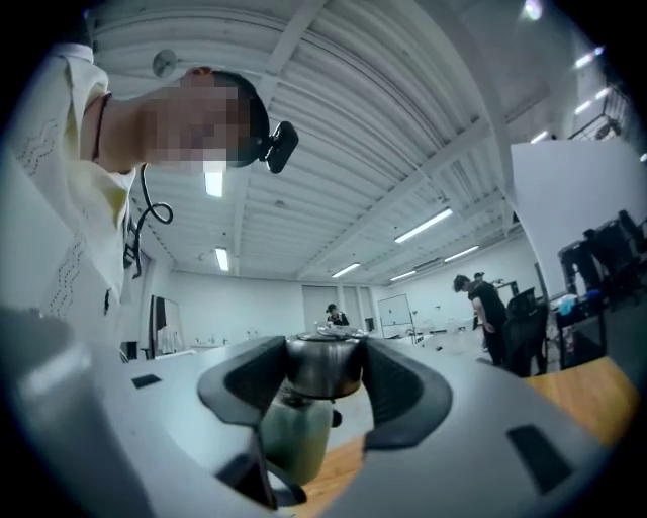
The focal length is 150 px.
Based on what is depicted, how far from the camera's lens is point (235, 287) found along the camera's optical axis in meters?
4.101

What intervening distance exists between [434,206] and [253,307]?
511.8cm

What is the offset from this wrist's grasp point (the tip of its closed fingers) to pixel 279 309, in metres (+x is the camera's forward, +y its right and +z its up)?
(4.420, -1.414, -1.482)

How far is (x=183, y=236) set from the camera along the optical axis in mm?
2425

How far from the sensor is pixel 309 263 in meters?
4.192

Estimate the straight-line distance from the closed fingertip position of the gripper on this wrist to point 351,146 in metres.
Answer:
1.862

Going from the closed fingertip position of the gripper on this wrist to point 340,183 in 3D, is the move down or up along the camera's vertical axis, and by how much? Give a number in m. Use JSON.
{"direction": "up", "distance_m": 1.071}

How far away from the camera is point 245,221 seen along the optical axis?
237.4 cm

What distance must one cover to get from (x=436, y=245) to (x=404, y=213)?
7.535 feet

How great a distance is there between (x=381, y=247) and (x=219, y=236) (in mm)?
3742

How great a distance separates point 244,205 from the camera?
1.987 meters

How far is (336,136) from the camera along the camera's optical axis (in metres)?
1.305

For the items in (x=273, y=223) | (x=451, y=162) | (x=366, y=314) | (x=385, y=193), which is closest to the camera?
(x=451, y=162)

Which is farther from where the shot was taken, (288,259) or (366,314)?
(366,314)

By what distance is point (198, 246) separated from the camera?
2.860 m

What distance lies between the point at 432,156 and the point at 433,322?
212.86 inches

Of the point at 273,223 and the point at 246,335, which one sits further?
the point at 246,335

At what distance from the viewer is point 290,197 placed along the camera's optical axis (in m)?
2.065

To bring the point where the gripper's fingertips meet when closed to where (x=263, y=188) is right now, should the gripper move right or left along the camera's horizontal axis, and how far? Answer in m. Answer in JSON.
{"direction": "left", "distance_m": 0.813}

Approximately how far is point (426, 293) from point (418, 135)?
5229 millimetres

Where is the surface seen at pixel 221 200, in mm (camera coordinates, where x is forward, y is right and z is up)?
(1884, -1493, 854)

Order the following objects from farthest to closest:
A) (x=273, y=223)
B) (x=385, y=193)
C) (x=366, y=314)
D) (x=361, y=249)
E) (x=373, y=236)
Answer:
(x=366, y=314), (x=361, y=249), (x=373, y=236), (x=273, y=223), (x=385, y=193)

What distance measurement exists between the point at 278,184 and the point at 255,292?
3.549m

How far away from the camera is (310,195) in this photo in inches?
81.47

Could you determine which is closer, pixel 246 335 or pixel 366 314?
pixel 246 335

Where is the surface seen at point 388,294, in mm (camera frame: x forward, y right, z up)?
(5517, 2428, -1343)

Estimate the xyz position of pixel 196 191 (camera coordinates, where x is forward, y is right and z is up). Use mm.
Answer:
(1624, -1761, 934)
